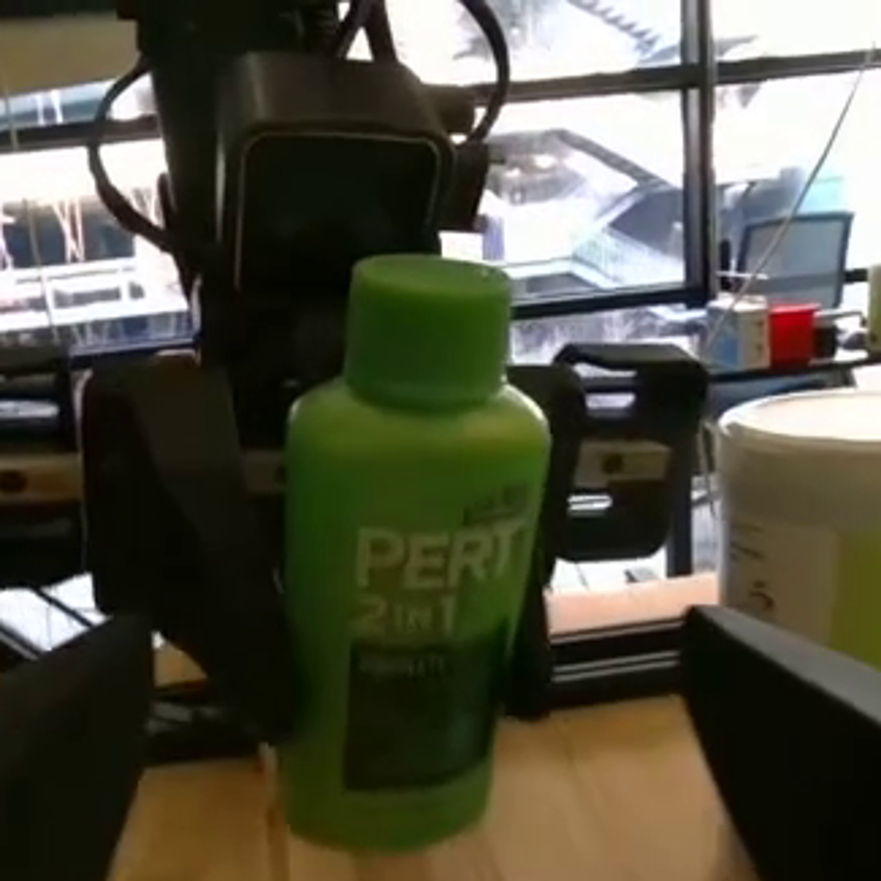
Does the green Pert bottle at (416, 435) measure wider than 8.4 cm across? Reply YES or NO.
NO.
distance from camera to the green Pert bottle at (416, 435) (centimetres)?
11
